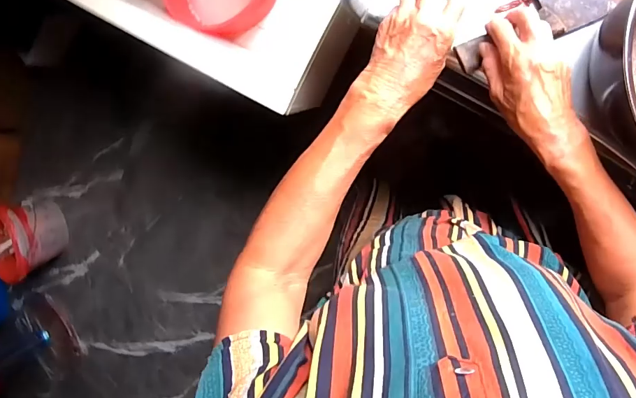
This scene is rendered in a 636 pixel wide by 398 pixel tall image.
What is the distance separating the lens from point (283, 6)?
69.5cm

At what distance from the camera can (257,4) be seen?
63.6 cm

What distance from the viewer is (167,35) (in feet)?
2.013

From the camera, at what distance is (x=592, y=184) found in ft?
1.052

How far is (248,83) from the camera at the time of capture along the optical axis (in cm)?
57.0

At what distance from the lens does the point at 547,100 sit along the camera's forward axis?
319 millimetres

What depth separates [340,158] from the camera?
0.359m

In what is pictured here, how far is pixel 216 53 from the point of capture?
630 mm

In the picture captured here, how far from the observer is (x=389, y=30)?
35.5cm
